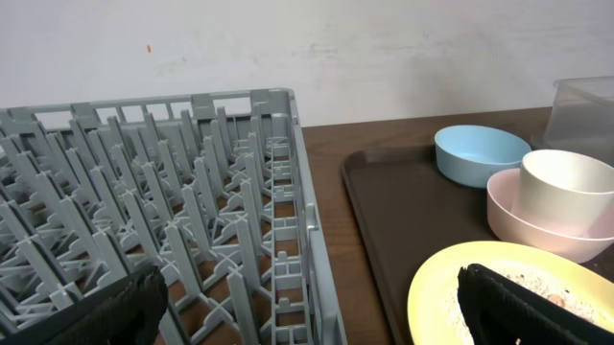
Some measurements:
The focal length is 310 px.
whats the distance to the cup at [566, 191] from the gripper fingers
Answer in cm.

Looks like 27.2 cm.

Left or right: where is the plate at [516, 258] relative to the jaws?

Confirmed: right.

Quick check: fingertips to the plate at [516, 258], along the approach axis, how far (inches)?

Approximately 6.1 in.

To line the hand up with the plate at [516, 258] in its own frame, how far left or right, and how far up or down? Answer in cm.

It's 19.5 cm to the right and 12.7 cm down in the gripper's frame.

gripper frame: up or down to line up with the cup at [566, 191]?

For pointing at the cup at [566, 191], the required vertical shift in the end effector's frame is down.

